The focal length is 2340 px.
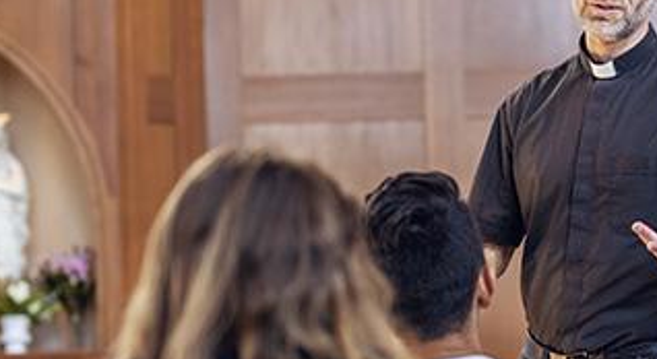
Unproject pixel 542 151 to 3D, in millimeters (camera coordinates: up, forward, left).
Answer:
(55, 4625, -422)

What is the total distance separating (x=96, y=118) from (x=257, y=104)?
2.09 ft

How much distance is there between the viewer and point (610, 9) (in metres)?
4.51

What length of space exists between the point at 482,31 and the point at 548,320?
4134 mm

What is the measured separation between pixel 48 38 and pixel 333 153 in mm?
1124

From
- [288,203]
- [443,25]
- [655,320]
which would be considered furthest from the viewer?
[443,25]

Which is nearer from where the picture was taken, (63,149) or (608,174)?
(608,174)

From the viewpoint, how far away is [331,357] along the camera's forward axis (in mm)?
2289

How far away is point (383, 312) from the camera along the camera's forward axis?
2.37 m

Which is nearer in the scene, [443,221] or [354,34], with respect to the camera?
[443,221]

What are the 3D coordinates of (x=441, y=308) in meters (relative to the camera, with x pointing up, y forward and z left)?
(-0.19, 3.40, -0.16)

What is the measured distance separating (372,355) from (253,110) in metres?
6.44

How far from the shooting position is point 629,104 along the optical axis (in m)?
4.54

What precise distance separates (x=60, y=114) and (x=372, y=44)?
1175mm

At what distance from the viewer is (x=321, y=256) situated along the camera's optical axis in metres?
2.28

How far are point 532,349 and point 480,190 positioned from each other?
0.34 m

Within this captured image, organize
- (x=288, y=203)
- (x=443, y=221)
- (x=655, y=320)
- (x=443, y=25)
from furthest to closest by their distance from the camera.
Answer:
(x=443, y=25) → (x=655, y=320) → (x=443, y=221) → (x=288, y=203)

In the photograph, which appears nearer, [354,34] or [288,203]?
[288,203]

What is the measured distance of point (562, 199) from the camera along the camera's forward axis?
4.58 metres

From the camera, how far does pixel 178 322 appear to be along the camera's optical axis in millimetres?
2292

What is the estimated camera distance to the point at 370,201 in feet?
11.6

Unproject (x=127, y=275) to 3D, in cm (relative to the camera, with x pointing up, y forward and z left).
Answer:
(-35, 843, 73)

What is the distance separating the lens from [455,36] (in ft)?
28.3
